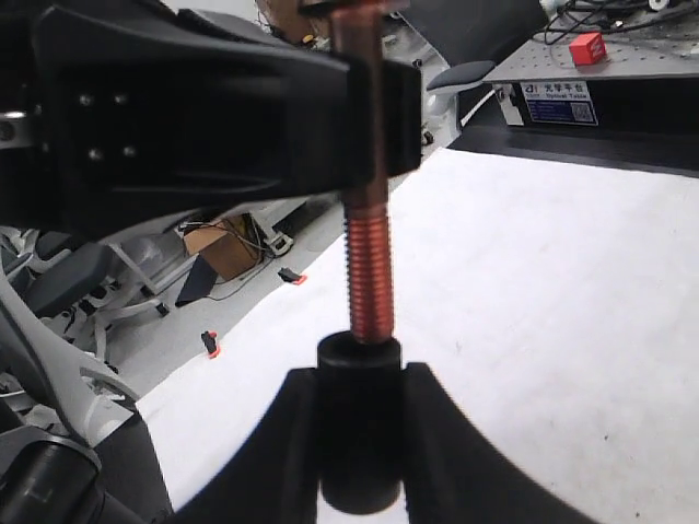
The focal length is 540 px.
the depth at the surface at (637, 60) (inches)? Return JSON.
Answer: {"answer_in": 25.6}
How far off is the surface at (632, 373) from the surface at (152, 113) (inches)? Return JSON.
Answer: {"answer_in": 16.6}
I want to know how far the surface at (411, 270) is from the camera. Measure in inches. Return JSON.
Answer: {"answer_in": 26.1}
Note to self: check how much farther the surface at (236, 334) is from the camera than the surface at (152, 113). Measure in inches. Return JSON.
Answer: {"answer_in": 25.7}
